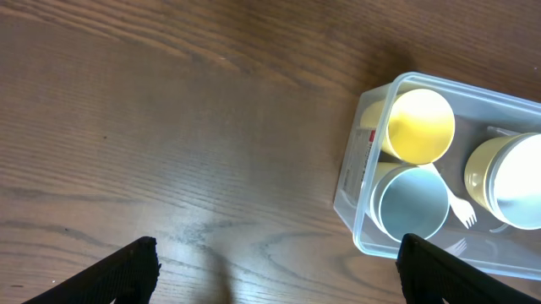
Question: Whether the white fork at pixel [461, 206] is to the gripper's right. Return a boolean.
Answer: True

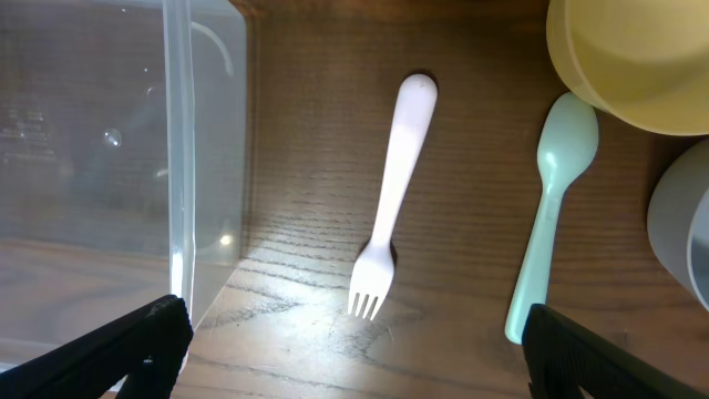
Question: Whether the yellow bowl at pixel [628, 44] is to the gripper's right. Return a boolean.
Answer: True

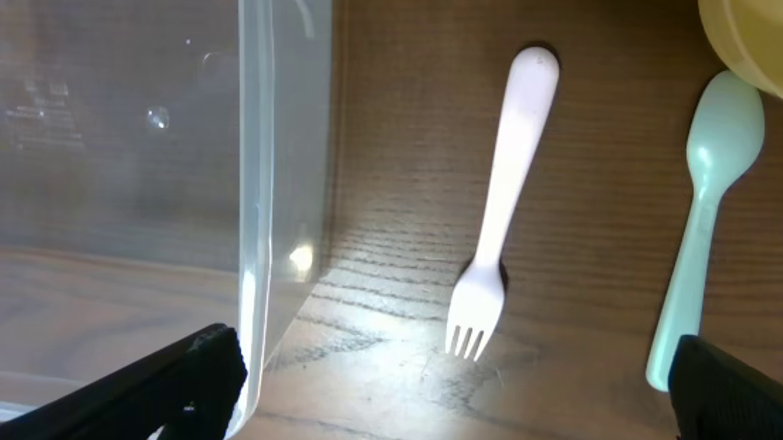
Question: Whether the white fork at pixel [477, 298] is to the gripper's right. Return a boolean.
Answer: True

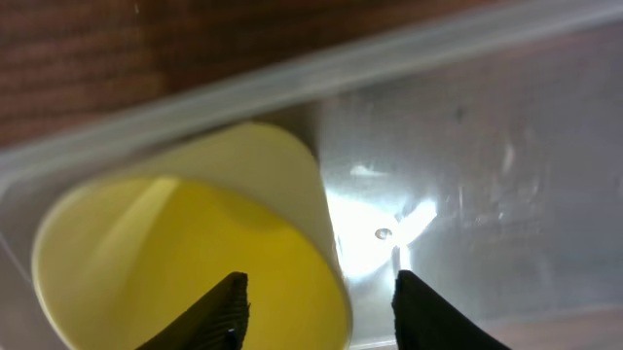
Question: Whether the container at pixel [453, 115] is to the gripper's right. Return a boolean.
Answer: True

